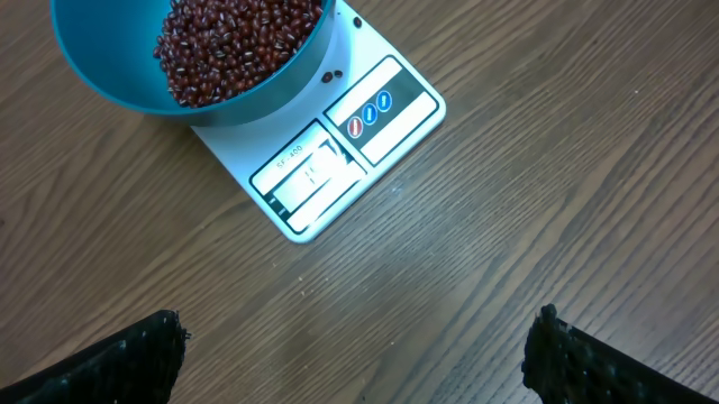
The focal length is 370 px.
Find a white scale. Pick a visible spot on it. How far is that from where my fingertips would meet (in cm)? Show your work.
Where the fingertips would meet: pixel (357, 332), depth ~ 9.5 cm
White scale: pixel (308, 156), depth ~ 26.5 cm
Ahead = object depth - fingertip depth = 26.5 - 9.5 = 17.0 cm
Right of the fingertips ~ -3.7 cm
Down from the fingertips ~ -6.7 cm
Straight-line distance = sqrt(ahead**2 + right**2 + down**2) = sqrt(17.0**2 + (-3.7)**2 + (-6.7)**2) = 18.6 cm
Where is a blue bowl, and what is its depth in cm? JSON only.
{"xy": [108, 29], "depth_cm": 23.3}
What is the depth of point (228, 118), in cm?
20.9
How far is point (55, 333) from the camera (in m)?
0.280
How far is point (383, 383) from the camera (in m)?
0.252
